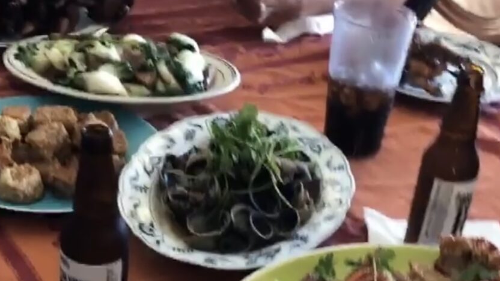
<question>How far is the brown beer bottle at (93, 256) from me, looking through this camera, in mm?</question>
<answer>1238</answer>
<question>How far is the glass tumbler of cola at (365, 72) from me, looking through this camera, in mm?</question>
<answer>1661</answer>
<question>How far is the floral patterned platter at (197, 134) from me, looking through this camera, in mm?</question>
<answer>1588</answer>
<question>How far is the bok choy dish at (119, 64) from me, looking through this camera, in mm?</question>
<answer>1740</answer>
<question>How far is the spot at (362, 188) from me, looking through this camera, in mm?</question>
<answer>1636</answer>
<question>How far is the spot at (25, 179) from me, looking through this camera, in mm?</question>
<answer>1484</answer>
